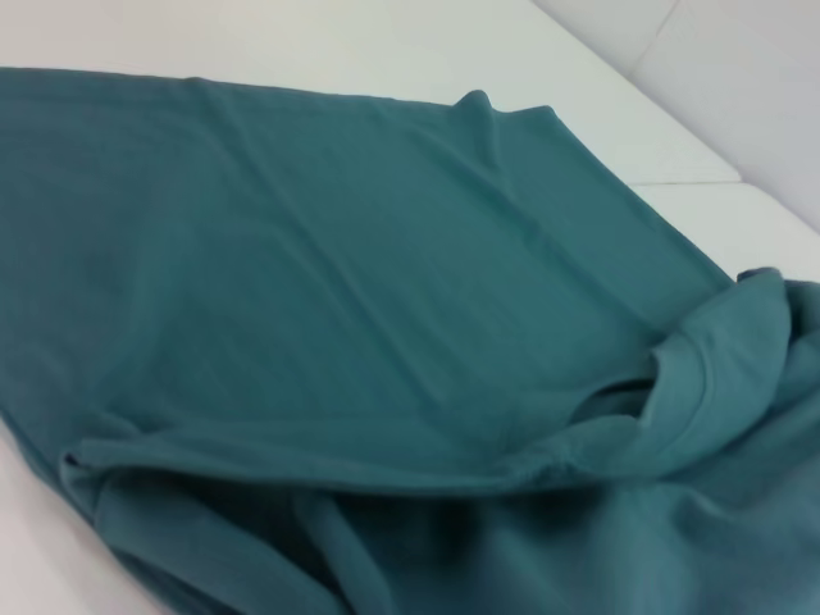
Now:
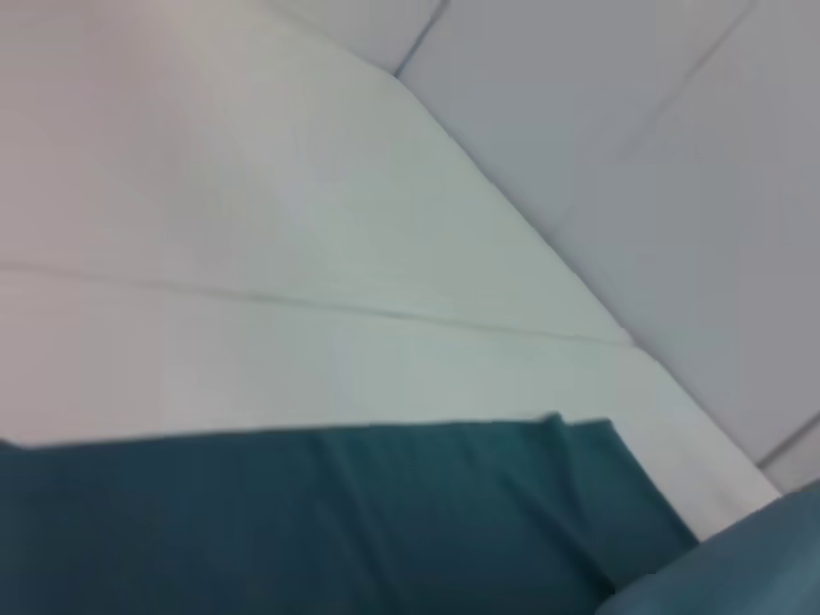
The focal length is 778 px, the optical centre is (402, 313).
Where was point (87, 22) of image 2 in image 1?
out of view
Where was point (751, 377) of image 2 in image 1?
out of view
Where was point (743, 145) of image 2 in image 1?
out of view
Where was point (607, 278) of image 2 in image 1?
[706, 111]
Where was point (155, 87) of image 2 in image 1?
out of view
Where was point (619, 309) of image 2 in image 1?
[724, 144]
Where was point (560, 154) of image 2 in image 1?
out of view
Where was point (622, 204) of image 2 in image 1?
[713, 18]
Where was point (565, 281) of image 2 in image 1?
[655, 122]
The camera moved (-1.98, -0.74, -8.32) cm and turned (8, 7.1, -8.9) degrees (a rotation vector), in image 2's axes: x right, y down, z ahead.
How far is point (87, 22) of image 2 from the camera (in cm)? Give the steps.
Same point in image 1: out of view, so can't triangulate
Depth ≈ 64.2 cm
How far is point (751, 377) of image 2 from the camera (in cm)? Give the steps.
Same point in image 1: out of view, so can't triangulate
Depth ≈ 89.1 cm
